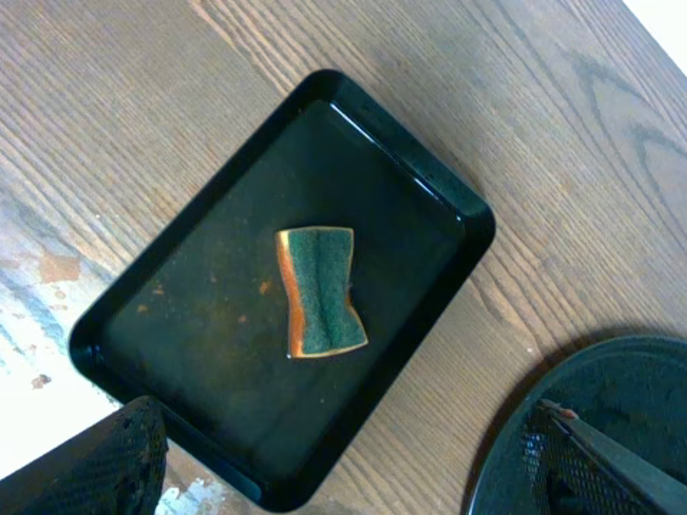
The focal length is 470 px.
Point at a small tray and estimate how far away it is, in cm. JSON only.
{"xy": [214, 330], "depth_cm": 33.7}
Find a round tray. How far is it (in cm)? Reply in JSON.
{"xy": [657, 402], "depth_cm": 42.6}
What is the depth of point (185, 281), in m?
0.336
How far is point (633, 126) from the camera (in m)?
0.459
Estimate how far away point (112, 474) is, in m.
0.077
